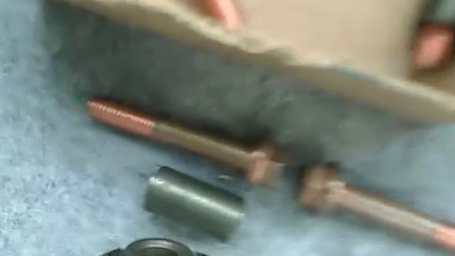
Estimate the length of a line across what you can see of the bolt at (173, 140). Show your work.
Real span ≈ 7.3 cm
Edges: (95, 119), (281, 170)
Apparent span = √((281 - 95)² + (170 - 119)²) = 193 px
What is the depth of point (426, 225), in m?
0.14
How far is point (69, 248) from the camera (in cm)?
17.5
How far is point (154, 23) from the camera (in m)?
0.13
